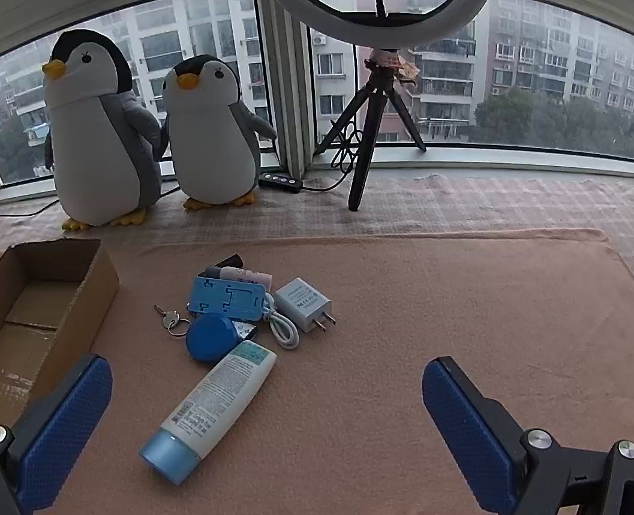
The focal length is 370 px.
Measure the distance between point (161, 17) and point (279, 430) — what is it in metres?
0.558

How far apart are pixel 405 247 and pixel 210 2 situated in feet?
1.432

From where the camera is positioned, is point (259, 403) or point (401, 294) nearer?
point (259, 403)

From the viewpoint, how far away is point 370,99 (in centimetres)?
45.2

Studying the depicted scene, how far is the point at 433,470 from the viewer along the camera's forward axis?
0.243 metres

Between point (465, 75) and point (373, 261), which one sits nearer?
point (373, 261)

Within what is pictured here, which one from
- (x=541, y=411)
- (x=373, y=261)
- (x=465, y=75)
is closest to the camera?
(x=541, y=411)

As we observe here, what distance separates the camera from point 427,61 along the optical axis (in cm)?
51.2

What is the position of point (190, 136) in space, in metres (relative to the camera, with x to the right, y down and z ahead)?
(-0.164, -0.161, 0.449)

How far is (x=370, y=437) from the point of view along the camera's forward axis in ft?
0.882

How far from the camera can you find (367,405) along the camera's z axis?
29.1cm

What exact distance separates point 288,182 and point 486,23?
428 millimetres

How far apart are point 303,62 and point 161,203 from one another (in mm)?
303

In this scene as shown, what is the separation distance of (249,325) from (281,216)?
0.641ft

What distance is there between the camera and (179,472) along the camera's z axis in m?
0.224

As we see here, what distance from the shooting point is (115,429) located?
0.264 metres

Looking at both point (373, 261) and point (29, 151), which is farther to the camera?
point (29, 151)

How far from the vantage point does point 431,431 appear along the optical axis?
26.9 cm

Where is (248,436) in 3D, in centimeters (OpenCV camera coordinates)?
(-5.1, 14.4, 27.0)

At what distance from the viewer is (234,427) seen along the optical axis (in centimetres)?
27.5

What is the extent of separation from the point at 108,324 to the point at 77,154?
253 mm

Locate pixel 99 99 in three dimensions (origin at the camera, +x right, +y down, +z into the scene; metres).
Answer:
(-0.285, -0.215, 0.400)

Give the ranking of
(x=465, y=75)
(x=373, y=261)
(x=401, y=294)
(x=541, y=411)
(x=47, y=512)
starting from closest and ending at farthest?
(x=47, y=512) < (x=541, y=411) < (x=401, y=294) < (x=373, y=261) < (x=465, y=75)
